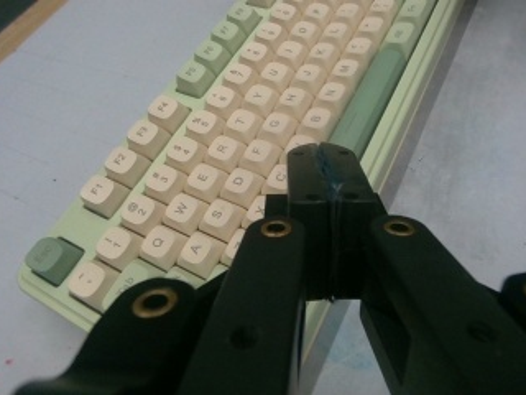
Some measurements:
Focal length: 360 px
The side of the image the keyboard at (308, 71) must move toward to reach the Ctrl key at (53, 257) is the left.
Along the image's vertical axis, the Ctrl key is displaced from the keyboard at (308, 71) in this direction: down.
